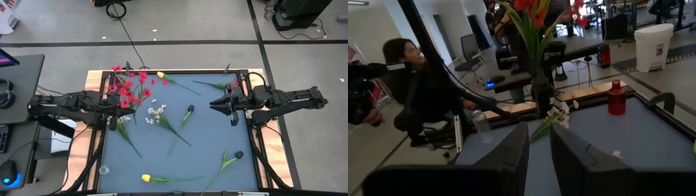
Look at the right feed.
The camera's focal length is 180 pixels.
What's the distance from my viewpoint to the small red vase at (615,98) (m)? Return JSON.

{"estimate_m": 0.63}

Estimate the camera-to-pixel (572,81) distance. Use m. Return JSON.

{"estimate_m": 2.98}

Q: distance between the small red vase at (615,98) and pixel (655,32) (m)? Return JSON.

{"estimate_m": 2.46}

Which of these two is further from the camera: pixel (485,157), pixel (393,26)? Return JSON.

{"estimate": "pixel (393,26)"}

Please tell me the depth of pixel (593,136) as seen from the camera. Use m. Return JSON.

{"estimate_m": 0.58}

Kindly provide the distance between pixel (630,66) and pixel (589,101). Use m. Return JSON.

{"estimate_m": 2.81}

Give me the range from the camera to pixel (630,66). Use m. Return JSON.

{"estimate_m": 3.02}

